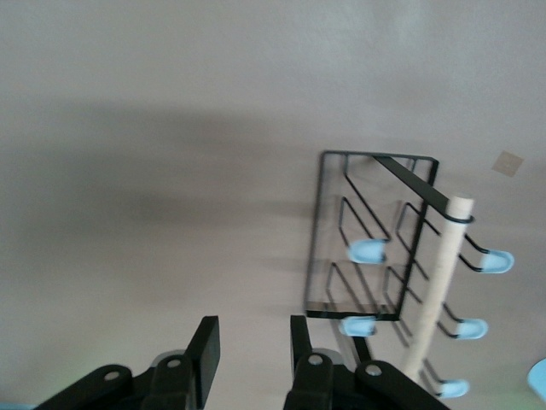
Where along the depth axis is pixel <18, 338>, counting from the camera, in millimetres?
474 millimetres
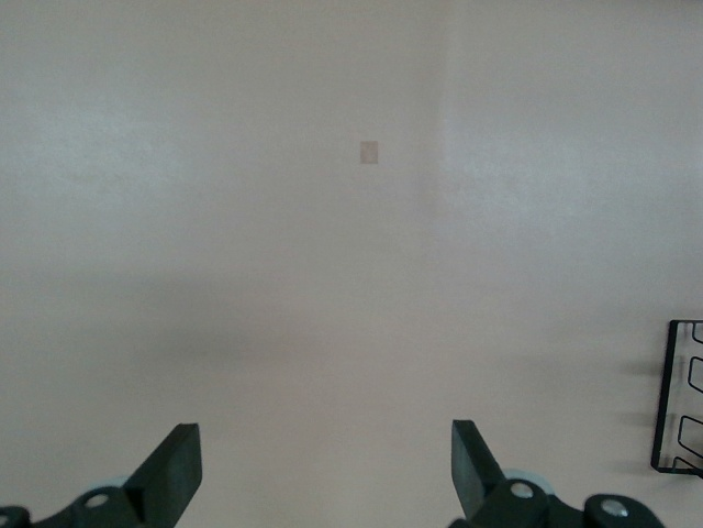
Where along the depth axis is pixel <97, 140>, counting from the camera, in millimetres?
564 millimetres
